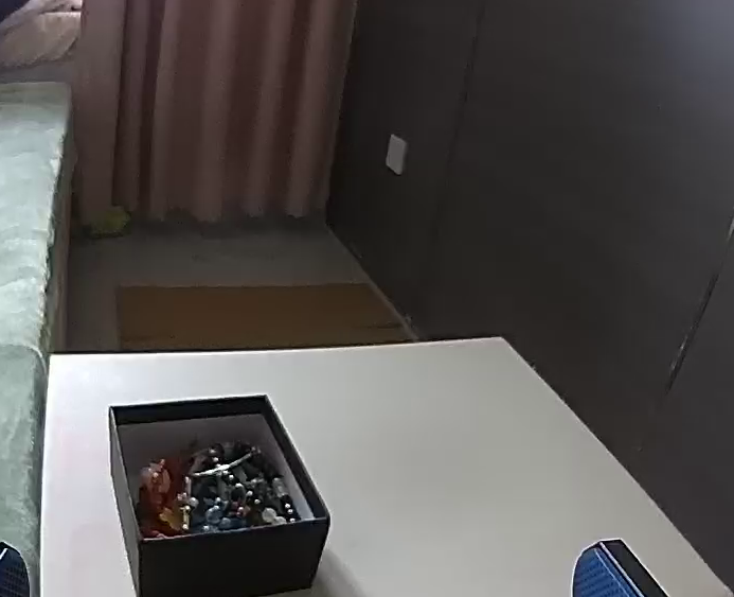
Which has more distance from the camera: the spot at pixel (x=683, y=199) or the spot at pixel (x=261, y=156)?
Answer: spot at pixel (x=261, y=156)
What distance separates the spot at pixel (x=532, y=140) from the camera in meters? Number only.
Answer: 1.15
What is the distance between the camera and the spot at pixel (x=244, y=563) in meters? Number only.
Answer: 0.32
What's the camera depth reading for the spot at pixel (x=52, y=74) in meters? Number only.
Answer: 1.58
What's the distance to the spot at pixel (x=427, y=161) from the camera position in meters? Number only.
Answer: 1.51
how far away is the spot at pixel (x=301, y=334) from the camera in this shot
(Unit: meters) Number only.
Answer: 1.48
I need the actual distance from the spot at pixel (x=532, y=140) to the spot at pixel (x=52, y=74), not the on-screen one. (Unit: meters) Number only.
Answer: 1.28
